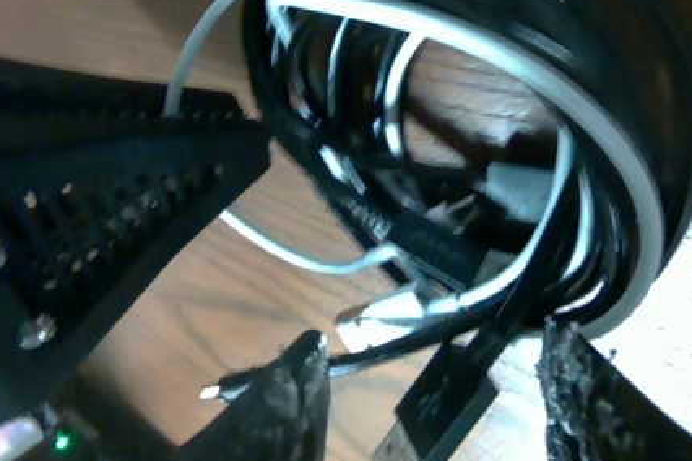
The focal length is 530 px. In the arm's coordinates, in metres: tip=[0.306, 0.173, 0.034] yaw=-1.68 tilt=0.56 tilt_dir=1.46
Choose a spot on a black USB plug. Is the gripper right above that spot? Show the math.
Black USB plug: pixel (447, 401)
Going straight down, the gripper lands at: (458, 341)
Error right in the image ~ 0.008 m, after correcting for the viewing angle (in raw pixels, the point is left of the landing spot)
Error up in the image ~ 0.004 m
Image right, in the arm's axes = (cos(yaw), sin(yaw)) = (cos(-1.68), sin(-1.68)) = (-0.109, -0.994)
Image up, in the arm's axes = (-sin(yaw), cos(yaw)) = (0.994, -0.109)
Move = error right * image right + error up * image up = 0.008 * (-0.109, -0.994) + 0.004 * (0.994, -0.109) = (0.003, -0.008) m
New position = tip + move = (0.306, 0.173) + (0.003, -0.008) = (0.309, 0.165) m
Distance to move = sqrt(0.003**2 + (-0.008)**2) = 0.009 m
Lined up (within 0.02 m)? 0.009 < 0.02, so yes
